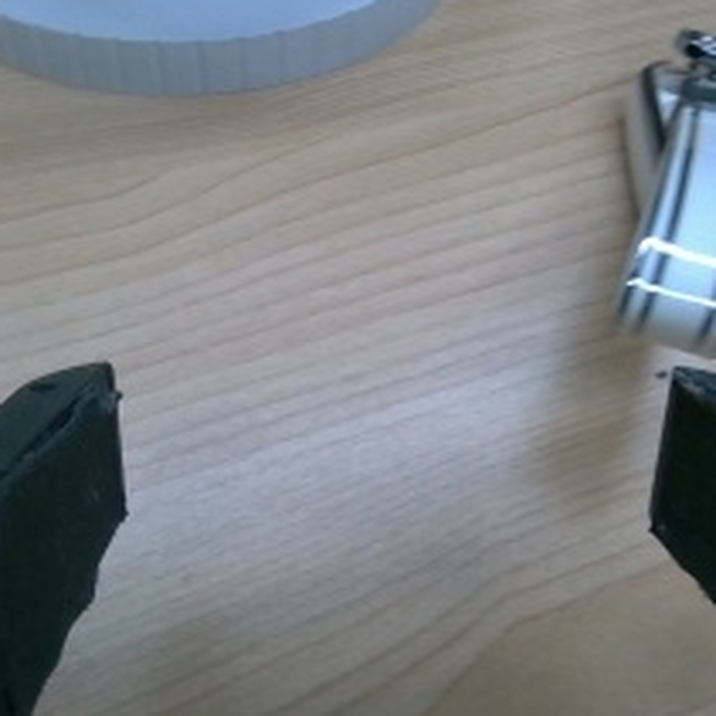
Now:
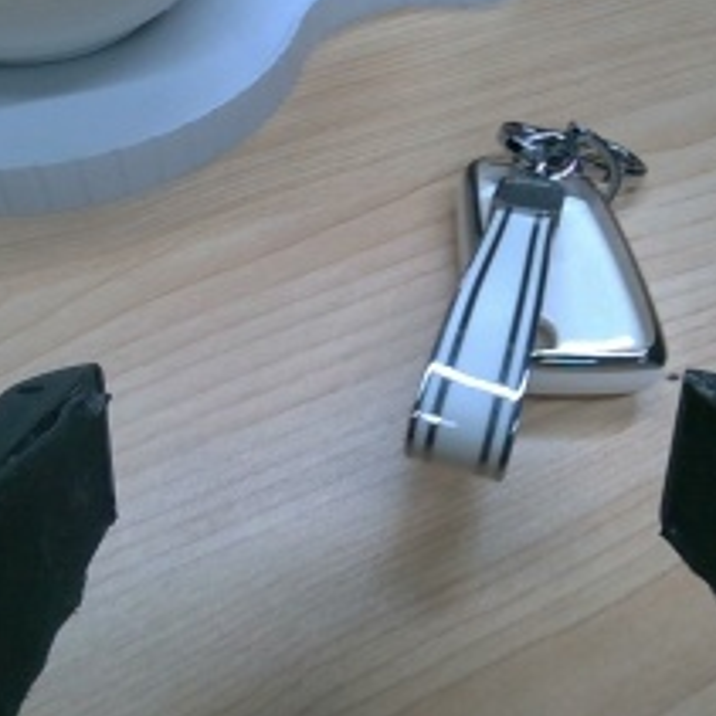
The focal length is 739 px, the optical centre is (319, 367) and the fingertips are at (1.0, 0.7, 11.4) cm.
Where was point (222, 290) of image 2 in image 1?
[383, 178]
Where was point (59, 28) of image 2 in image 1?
out of view
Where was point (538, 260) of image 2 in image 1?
out of view
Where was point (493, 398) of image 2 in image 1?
out of view
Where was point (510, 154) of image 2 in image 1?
[688, 61]
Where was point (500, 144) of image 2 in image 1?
[677, 50]
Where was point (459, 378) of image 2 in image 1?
[677, 253]
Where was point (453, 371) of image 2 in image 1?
[670, 246]
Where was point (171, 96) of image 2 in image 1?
out of view
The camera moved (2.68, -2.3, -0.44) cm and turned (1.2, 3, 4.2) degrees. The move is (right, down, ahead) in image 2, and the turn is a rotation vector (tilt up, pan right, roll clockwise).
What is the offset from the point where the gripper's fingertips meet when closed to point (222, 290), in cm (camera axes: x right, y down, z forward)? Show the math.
In image 1: (383, 178)
Lens distortion: small
With the camera's turn undone = (383, 178) rotated by (-1.2, -3, -4.2) degrees = (331, 192)
Parallax in x = 331 - 222 = 109 px
Pixels from centre = 331 - 319 = 12 px
Depth = (focal length * move right - pixels from centre * move ahead) / parallax = (739 * 2.68 - 12 * (-0.44)) / 109 = (1980.52 - (-5.28)) / 109 = 1985.8 / 109 = 18.2 cm
Right of the camera = (x - centre x) * depth / focal length = (222 - 319) * 18.2 / 739 = -2.4 cm
Down from the camera = (y - centre y) * depth / focal length = (290 - 367) * 18.2 / 739 = -1.9 cm
Offset = (right, down, depth) - fingertips = (-2.4, -1.9, 18.2) - (1.0, 0.7, 11.4) = (-3.4, -2.6, 6.8) cm
Is that point where the fingertips would close? no
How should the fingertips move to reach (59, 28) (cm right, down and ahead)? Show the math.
In image 1: out of view, so can't triangulate
Depth by eye: about 18.0 cm
Right of the camera = (x - centre x) * depth / focal length = (59 - 319) * 18.0 / 739 = -6.3 cm
Down from the camera = (y - centre y) * depth / focal length = (28 - 367) * 18.0 / 739 = -8.3 cm
Offset = (right, down, depth) - fingertips = (-6.3, -8.3, 18.0) - (1.0, 0.7, 11.4) = (-7.3, -9.0, 6.6) cm
Is that point where the fingertips would close? no
